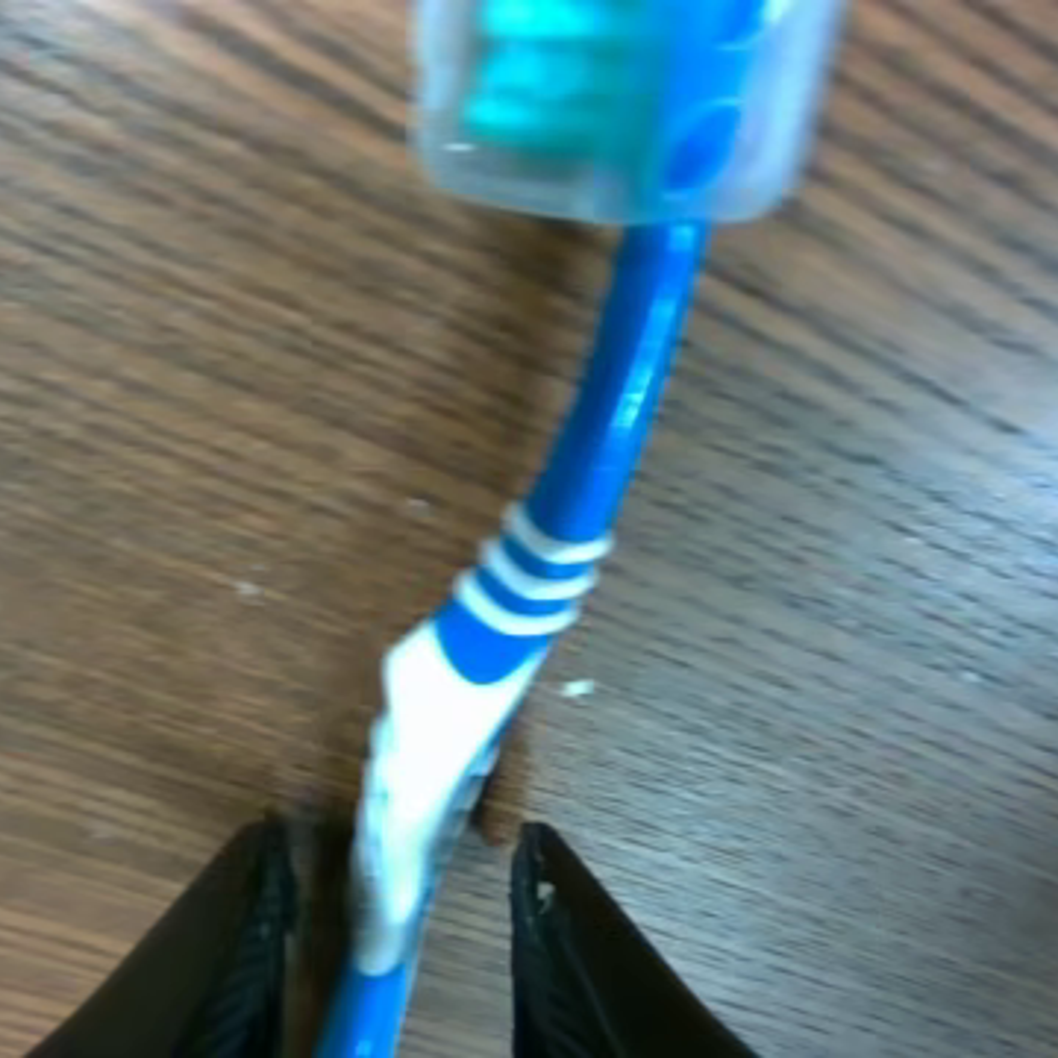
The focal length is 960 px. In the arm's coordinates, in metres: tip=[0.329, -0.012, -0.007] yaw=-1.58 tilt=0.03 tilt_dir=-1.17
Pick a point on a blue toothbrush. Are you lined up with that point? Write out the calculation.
Blue toothbrush: pixel (618, 113)
Spot straight below the gripper: (396, 861)
Error right in the image ≈ 0.015 m
Error up in the image ≈ 0.069 m
Image right, in the arm's axes = (cos(yaw), sin(yaw)) = (cos(-1.58), sin(-1.58)) = (-0.009, -1.000)
Image up, in the arm's axes = (-sin(yaw), cos(yaw)) = (1.000, -0.009)
Move = error right × image right + error up × image up = 0.015 × (-0.009, -1.000) + 0.069 × (1.000, -0.009) = (0.069, -0.016) m
New position = tip + move = (0.329, -0.012) + (0.069, -0.016) = (0.398, -0.028) m
Distance to move = √(0.069² + (-0.016)²) = 0.071 m
Lined up (within 0.02 m)? 0.071 ≥ 0.02, so no
